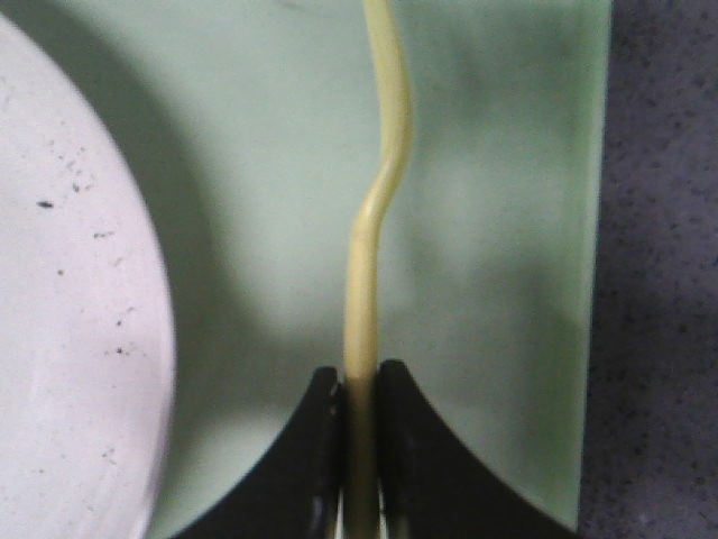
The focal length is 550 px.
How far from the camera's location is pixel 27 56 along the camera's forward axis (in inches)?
5.06

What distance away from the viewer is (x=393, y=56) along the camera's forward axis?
14.7cm

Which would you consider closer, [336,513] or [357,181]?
[336,513]

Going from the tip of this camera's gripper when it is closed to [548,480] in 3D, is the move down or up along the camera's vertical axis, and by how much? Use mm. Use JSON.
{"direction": "down", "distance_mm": 26}

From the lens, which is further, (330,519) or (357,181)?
(357,181)

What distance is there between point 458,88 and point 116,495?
13.4cm

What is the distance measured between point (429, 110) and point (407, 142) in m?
0.011

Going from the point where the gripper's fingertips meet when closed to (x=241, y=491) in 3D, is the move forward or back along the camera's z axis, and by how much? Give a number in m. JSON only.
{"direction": "back", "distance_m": 0.045}

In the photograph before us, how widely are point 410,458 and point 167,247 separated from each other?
0.316 feet

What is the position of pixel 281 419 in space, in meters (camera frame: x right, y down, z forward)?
(-0.020, 0.043, 0.148)

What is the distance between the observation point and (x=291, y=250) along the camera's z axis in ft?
0.485

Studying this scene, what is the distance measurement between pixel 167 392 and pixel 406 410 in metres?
0.062

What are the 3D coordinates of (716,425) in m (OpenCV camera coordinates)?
(0.096, 0.045, 0.148)

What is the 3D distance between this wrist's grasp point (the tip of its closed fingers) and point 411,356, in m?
0.034

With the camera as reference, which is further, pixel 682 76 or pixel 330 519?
pixel 682 76

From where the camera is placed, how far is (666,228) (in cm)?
14.9

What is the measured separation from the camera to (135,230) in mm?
135

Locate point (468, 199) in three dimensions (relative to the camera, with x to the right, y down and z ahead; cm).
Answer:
(3.0, -1.5, 14.8)

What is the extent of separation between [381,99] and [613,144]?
0.063 m

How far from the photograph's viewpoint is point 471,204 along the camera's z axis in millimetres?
148

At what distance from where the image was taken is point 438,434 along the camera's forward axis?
85mm

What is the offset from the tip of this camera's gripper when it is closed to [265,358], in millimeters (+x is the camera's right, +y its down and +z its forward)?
(-27, -5, 31)

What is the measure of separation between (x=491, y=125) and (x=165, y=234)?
0.092 meters

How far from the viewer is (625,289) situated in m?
0.149

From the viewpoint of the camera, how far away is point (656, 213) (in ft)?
0.488
